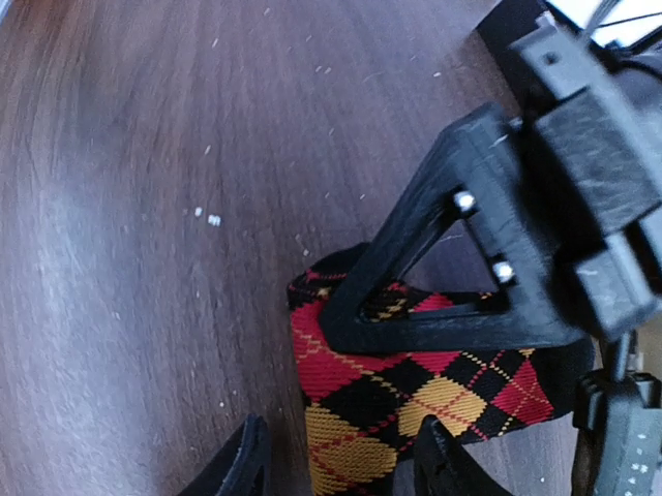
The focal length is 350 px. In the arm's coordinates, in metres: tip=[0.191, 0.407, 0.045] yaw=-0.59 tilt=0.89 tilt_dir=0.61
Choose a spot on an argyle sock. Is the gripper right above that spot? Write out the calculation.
Argyle sock: at (368, 403)
Going straight down, the gripper lands at: (330, 430)
Gap right in the picture: about 0.012 m
Gap up in the picture: about 0.008 m
Picture right, in the arm's axes = (cos(yaw), sin(yaw)) = (cos(-0.59), sin(-0.59)) = (0.831, -0.556)
Picture up, in the arm's axes = (-sin(yaw), cos(yaw)) = (0.556, 0.831)
Move = gap right * picture right + gap up * picture up = 0.012 * (0.831, -0.556) + 0.008 * (0.556, 0.831) = (0.014, 0.000) m
Goal = tip + move = (0.191, 0.407) + (0.014, 0.000) = (0.205, 0.407) m
Distance to move = sqrt(0.014^2 + 0.000^2) = 0.014 m
Lined up (within 0.02 m)? 0.014 < 0.02, so yes
